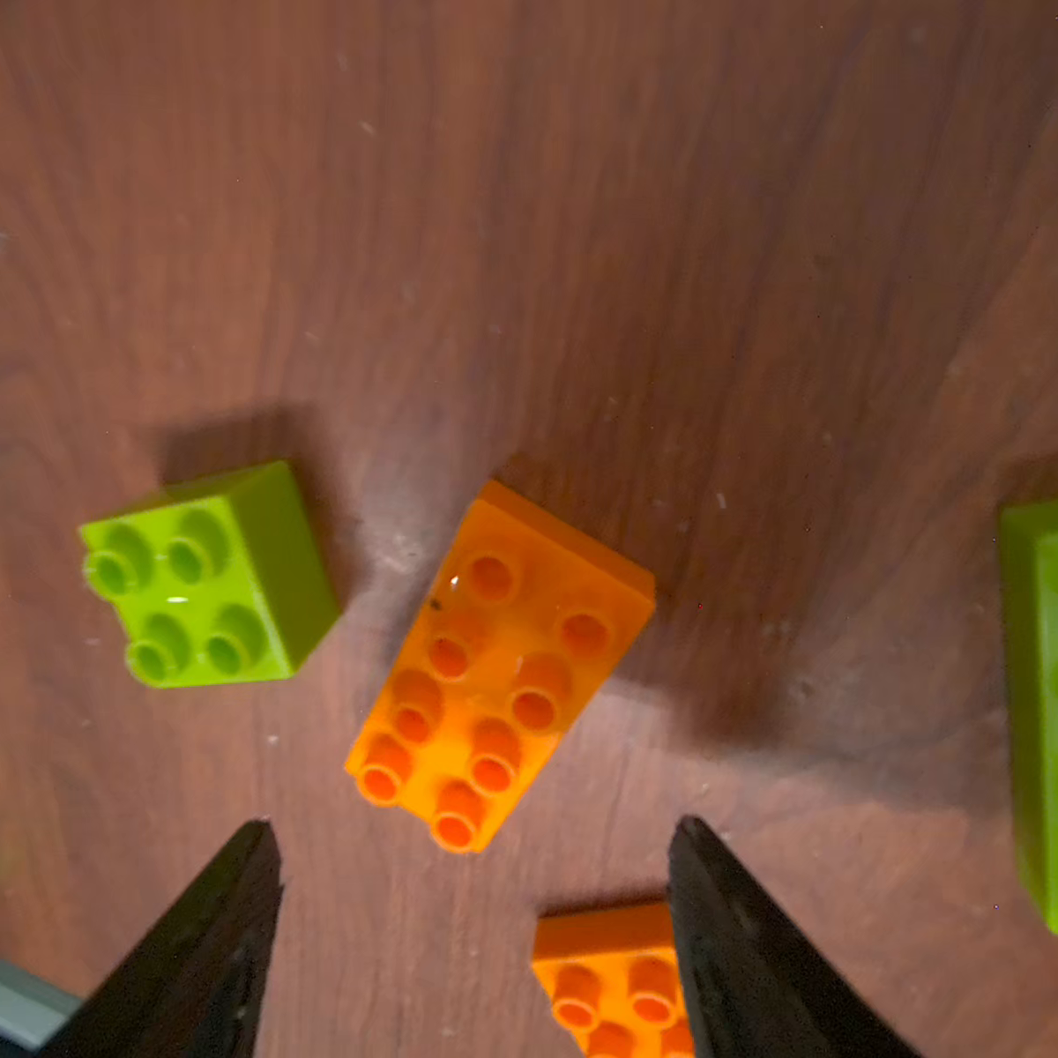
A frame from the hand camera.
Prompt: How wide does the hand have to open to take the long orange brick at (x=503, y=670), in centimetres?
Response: about 3.1 cm

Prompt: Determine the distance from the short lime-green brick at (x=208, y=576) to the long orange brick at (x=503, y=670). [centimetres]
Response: about 5.0 cm

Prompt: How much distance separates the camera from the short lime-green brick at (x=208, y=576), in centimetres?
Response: about 9.5 cm

